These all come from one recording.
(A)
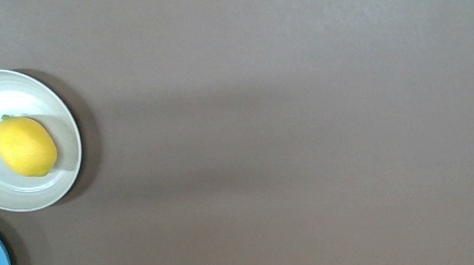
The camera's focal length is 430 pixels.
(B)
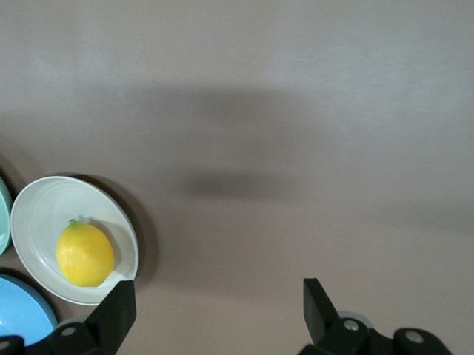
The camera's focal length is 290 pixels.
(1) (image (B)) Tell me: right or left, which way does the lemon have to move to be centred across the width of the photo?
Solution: right
